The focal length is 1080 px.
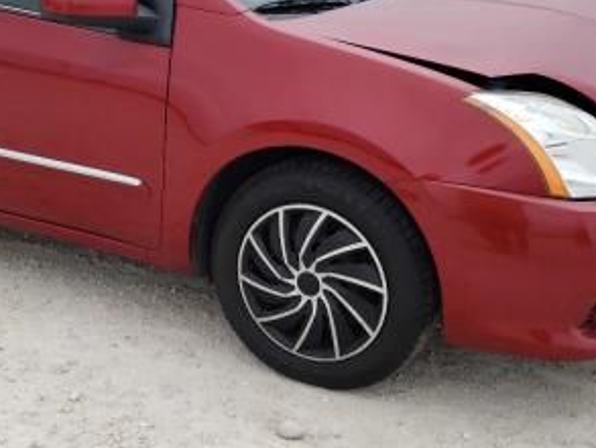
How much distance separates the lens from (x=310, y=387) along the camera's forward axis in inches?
133

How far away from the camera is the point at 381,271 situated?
313 cm

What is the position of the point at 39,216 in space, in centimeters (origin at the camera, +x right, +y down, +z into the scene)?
(-89, -2, 369)

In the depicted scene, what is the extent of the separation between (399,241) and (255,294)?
537mm

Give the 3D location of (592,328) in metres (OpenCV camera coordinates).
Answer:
(0.80, 0.28, 3.08)

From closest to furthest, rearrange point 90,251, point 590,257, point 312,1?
point 590,257 → point 312,1 → point 90,251

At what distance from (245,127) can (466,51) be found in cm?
67

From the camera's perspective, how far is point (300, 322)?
333 cm

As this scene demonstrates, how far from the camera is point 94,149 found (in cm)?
347

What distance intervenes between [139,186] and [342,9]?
875 mm

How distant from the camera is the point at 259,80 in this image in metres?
3.17

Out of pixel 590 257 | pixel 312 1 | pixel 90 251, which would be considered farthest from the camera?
pixel 90 251

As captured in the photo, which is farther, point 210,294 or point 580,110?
point 210,294

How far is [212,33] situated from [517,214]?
105 cm

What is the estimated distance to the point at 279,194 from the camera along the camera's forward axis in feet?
10.5

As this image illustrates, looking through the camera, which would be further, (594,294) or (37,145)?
(37,145)

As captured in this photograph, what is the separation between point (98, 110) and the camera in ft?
11.2

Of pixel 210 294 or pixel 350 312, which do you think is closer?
pixel 350 312

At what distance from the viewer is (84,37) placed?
3422 mm

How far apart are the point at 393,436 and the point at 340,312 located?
1.23ft

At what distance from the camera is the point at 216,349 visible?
362 cm

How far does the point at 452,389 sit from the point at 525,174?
0.83 metres

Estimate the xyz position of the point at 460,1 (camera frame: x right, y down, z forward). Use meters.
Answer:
(0.56, -0.76, 3.72)
